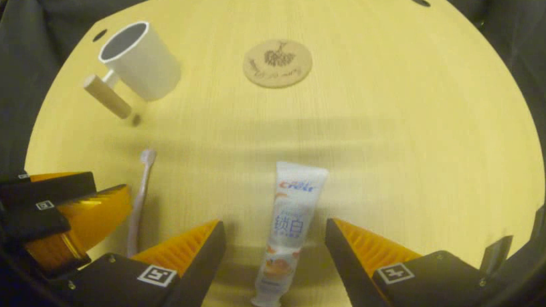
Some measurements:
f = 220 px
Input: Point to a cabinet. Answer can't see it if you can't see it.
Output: can't see it
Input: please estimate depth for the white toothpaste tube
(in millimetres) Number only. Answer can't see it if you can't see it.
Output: 168
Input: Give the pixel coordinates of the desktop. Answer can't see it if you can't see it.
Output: (417,118)
